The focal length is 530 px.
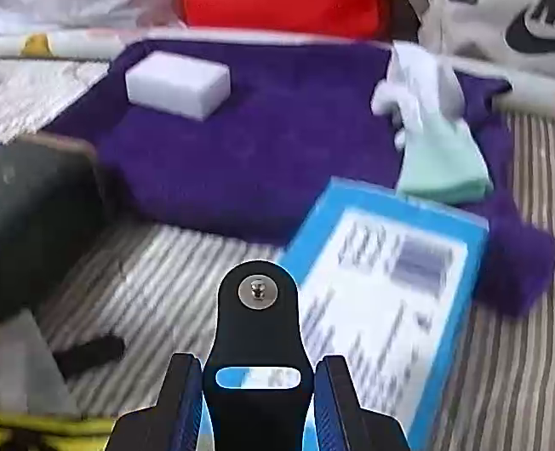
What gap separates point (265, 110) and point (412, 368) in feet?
0.99

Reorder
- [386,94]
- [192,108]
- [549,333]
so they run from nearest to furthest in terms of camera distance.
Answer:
[549,333] < [386,94] < [192,108]

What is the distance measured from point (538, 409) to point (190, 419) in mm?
215

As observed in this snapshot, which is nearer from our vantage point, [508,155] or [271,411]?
[271,411]

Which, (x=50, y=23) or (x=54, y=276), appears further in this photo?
(x=50, y=23)

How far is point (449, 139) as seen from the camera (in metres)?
0.33

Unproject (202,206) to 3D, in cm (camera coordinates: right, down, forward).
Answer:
(-4.7, -1.2, 32.5)

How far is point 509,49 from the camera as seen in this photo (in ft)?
1.43

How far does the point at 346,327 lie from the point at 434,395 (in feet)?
0.15

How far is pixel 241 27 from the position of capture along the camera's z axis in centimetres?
56.4

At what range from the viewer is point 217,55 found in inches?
18.91

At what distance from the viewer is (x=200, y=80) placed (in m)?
0.43

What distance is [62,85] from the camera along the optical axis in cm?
52.4

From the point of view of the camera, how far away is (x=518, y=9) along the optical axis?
1.361 ft

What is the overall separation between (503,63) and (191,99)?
287 millimetres

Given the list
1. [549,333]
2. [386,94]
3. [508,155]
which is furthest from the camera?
[386,94]

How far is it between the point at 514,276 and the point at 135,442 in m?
0.24

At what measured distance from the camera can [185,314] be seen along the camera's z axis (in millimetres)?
296

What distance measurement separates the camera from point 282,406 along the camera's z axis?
11.2 cm

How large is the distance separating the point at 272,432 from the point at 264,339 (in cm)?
2.4

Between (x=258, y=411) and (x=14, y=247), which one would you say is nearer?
(x=258, y=411)

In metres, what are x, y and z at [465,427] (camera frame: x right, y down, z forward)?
(0.094, 0.099, 0.235)

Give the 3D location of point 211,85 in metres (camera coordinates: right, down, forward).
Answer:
(-0.055, -0.118, 0.431)
